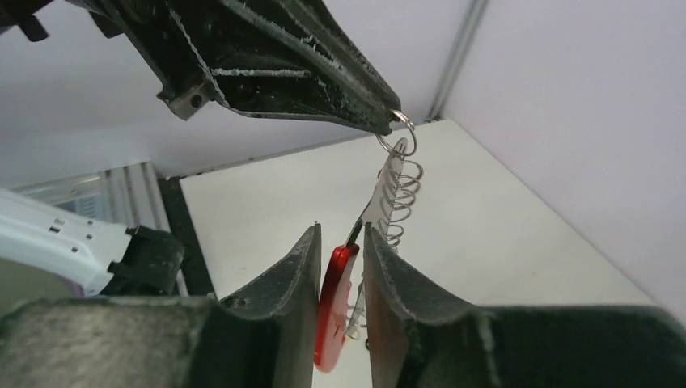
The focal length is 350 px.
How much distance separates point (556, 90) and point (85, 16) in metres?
0.815

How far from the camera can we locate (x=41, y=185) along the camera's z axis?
601 millimetres

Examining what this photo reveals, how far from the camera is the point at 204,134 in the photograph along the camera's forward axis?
69.8 cm

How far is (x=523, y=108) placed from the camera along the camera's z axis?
76.8cm

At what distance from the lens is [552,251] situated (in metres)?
0.686

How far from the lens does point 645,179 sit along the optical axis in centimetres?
60.7

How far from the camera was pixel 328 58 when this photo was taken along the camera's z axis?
0.126 m

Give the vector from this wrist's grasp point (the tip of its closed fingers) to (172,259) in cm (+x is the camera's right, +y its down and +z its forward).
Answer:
(-20.5, 6.1, 26.4)

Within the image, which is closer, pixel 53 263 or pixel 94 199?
pixel 53 263

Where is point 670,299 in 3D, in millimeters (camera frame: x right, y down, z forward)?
(586, 191, 624)

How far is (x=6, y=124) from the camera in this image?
520 millimetres

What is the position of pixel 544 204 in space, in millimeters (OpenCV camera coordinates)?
(443, 24, 776)

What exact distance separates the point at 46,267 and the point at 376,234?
39.0 centimetres

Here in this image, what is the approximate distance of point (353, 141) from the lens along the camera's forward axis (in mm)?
826

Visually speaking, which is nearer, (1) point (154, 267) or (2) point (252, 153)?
(1) point (154, 267)

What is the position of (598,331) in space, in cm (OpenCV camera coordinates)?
(2.3, 1.3, 3.2)

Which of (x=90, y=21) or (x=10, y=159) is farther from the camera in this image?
(x=10, y=159)

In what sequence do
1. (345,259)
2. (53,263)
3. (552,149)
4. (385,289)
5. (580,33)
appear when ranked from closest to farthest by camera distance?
(385,289) < (345,259) < (53,263) < (580,33) < (552,149)

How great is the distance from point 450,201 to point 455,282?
0.636ft

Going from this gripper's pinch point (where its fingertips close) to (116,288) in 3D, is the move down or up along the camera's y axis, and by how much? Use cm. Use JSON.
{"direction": "down", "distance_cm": 8.4}

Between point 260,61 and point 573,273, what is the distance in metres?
0.725

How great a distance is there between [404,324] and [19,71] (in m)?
0.660

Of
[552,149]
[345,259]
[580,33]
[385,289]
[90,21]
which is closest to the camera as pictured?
[385,289]

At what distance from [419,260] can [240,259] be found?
30.8 centimetres

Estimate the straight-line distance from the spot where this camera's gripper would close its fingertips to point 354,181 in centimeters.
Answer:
58.8

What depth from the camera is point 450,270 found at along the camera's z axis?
618 millimetres

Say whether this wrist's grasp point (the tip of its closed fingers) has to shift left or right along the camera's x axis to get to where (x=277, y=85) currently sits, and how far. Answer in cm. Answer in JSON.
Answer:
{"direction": "left", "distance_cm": 2.8}
